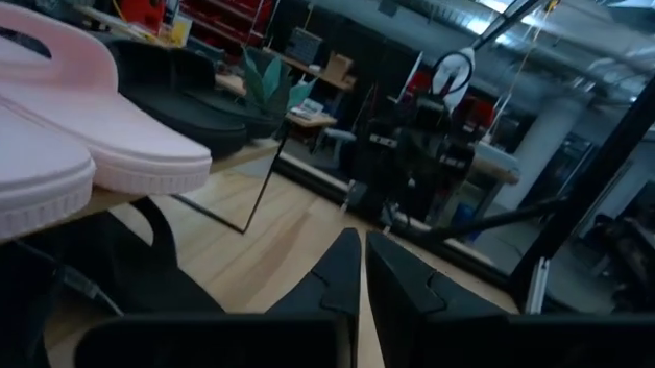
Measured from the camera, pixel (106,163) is 17.8 cm away.
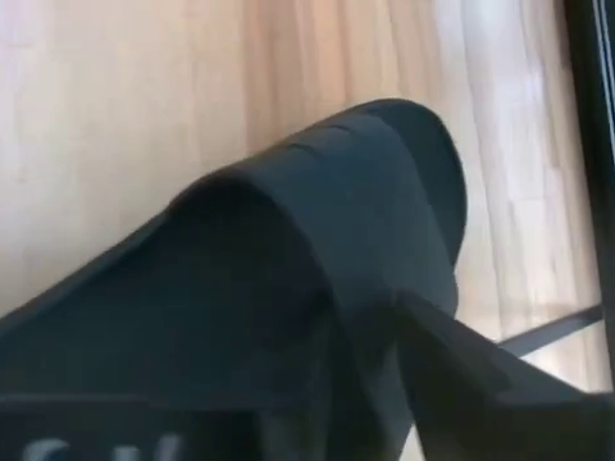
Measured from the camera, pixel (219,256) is 13.3 cm away.
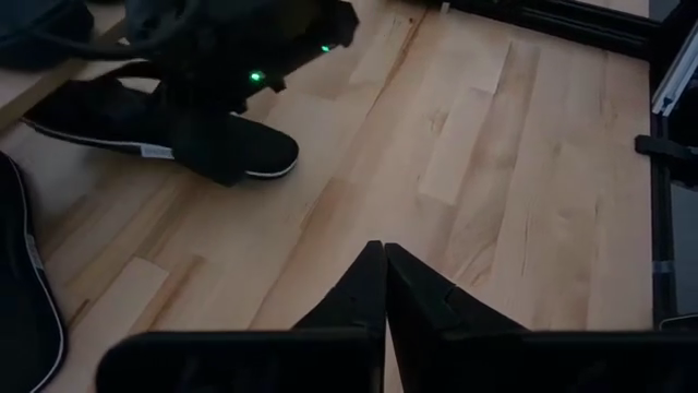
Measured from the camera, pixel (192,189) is 37.9 cm away.
